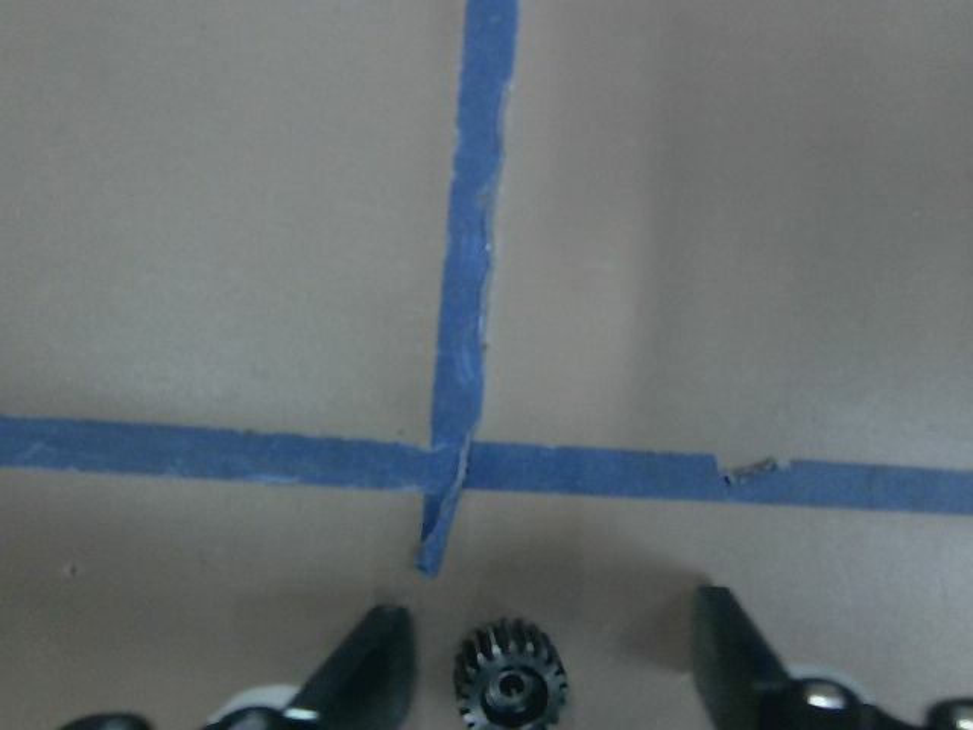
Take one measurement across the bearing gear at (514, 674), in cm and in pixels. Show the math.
Real span ≈ 2.2 cm
Opposite edges: (455, 674), (564, 674)
Apparent span = 564 - 455 = 109 px
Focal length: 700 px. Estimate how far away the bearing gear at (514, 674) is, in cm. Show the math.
Depth = focal length * real span / apparent span = 700 * 2.2 / 109 = 14.1 cm
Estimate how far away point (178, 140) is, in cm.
13.0
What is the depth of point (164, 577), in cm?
13.8
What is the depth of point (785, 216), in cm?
14.5
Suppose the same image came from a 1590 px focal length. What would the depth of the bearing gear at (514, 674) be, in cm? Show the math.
Depth = focal length * real span / apparent span = 1590 * 2.2 / 109 = 32.1 cm
